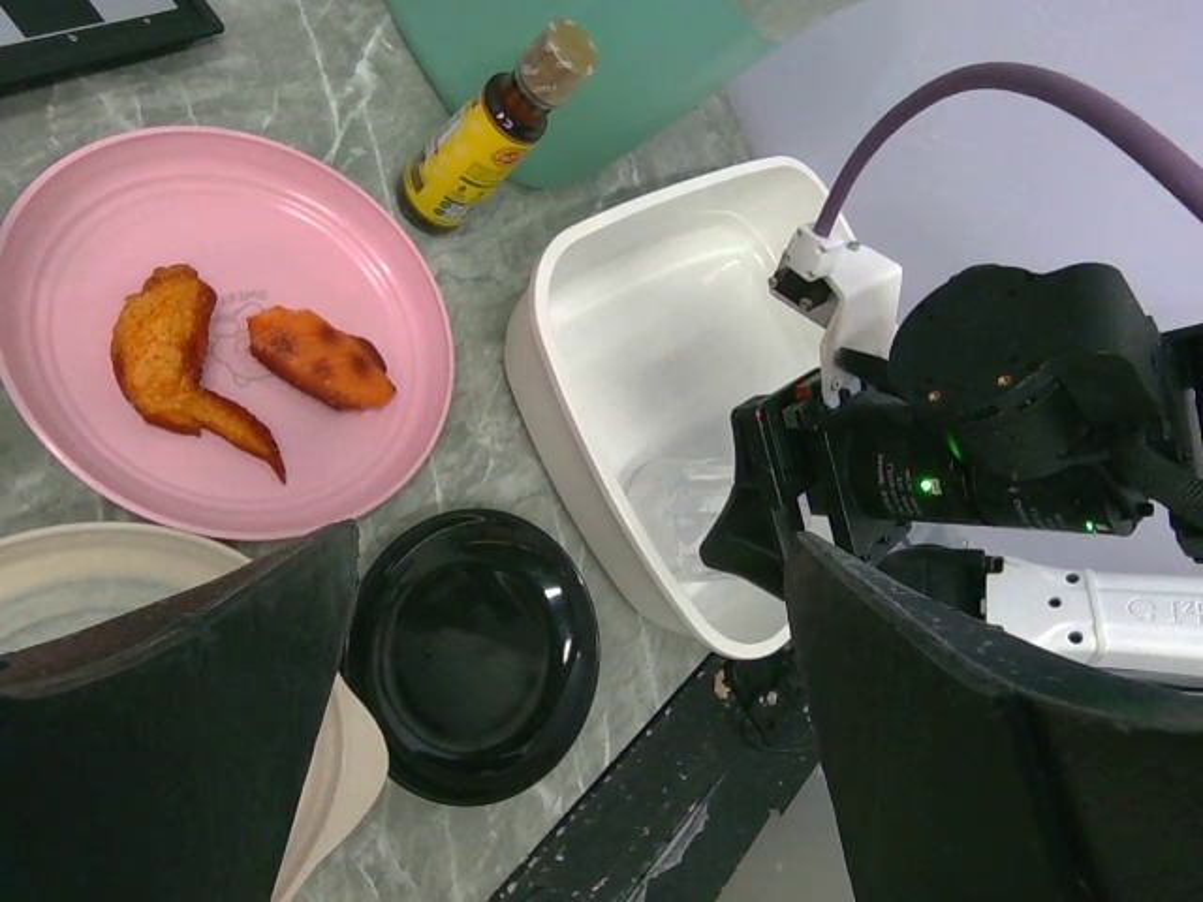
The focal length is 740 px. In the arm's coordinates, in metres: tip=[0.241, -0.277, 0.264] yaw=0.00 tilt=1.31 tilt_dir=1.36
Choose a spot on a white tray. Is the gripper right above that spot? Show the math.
White tray: pixel (649, 327)
Spot straight below the gripper: (247, 636)
Error right in the picture ≈ 0.235 m
Error up in the picture ≈ 0.241 m
Picture right, in the arm's axes = (cos(yaw), sin(yaw)) = (cos(0.00), sin(0.00)) = (1.000, 0.000)
Picture up, in the arm's axes = (-sin(yaw), cos(yaw)) = (0.000, 1.000)
Move = error right × picture right + error up × picture up = 0.235 × (1.000, 0.000) + 0.241 × (0.000, 1.000) = (0.235, 0.241) m
Goal = tip + move = (0.241, -0.277) + (0.235, 0.241) = (0.476, -0.036) m
Length of the move = √(0.235² + 0.241²) = 0.337 m
Lined up (within 0.02 m)? 0.337 ≥ 0.02, so no
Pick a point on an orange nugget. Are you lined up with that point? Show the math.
Orange nugget: pixel (324, 361)
Spot straight below the gripper: (247, 636)
Error right in the picture ≈ 0.006 m
Error up in the picture ≈ 0.130 m
Picture right, in the arm's axes = (cos(yaw), sin(yaw)) = (cos(0.00), sin(0.00)) = (1.000, 0.000)
Picture up, in the arm's axes = (-sin(yaw), cos(yaw)) = (0.000, 1.000)
Move = error right × picture right + error up × picture up = 0.006 × (1.000, 0.000) + 0.130 × (0.000, 1.000) = (0.006, 0.130) m
Goal = tip + move = (0.241, -0.277) + (0.006, 0.130) = (0.247, -0.147) m
Length of the move = √(0.006² + 0.130²) = 0.130 m
Lined up (within 0.02 m)? 0.130 ≥ 0.02, so no
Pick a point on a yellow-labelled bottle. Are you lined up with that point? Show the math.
Yellow-labelled bottle: pixel (478, 149)
Spot straight below the gripper: (247, 636)
Error right in the picture ≈ 0.046 m
Error up in the picture ≈ 0.239 m
Picture right, in the arm's axes = (cos(yaw), sin(yaw)) = (cos(0.00), sin(0.00)) = (1.000, 0.000)
Picture up, in the arm's axes = (-sin(yaw), cos(yaw)) = (0.000, 1.000)
Move = error right × picture right + error up × picture up = 0.046 × (1.000, 0.000) + 0.239 × (0.000, 1.000) = (0.046, 0.239) m
Goal = tip + move = (0.241, -0.277) + (0.046, 0.239) = (0.287, -0.038) m
Length of the move = √(0.046² + 0.239²) = 0.243 m
Lined up (within 0.02 m)? 0.243 ≥ 0.02, so no
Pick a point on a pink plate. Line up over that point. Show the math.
Pink plate: pixel (269, 224)
Spot straight below the gripper: (247, 636)
Error right in the picture ≈ -0.028 m (as if seen from straight overhead; perspective puts the point's pixel right of the landing spot)
Error up in the picture ≈ 0.202 m
Picture right, in the arm's axes = (cos(yaw), sin(yaw)) = (cos(0.00), sin(0.00)) = (1.000, 0.000)
Picture up, in the arm's axes = (-sin(yaw), cos(yaw)) = (0.000, 1.000)
Move = error right × picture right + error up × picture up = -0.028 × (1.000, 0.000) + 0.202 × (0.000, 1.000) = (-0.028, 0.202) m
Goal = tip + move = (0.241, -0.277) + (-0.028, 0.202) = (0.213, -0.075) m
Length of the move = √((-0.028)² + 0.202²) = 0.204 m
Lined up before the move (within 0.02 m)? 0.204 ≥ 0.02, so no
